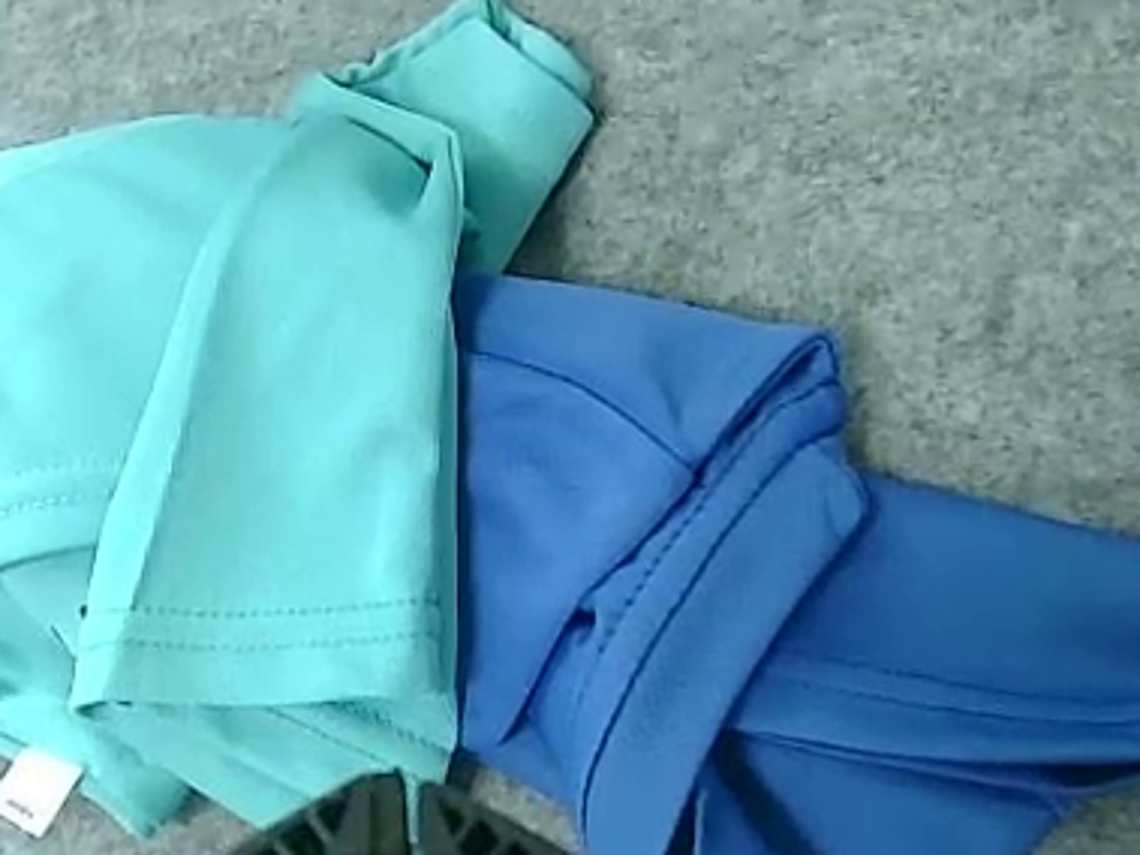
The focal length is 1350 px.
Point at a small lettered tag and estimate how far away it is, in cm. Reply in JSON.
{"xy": [40, 778], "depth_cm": 27.9}
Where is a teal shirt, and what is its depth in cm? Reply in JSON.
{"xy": [85, 413], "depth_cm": 26.7}
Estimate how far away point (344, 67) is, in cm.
33.2
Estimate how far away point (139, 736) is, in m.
0.259
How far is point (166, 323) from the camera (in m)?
0.268
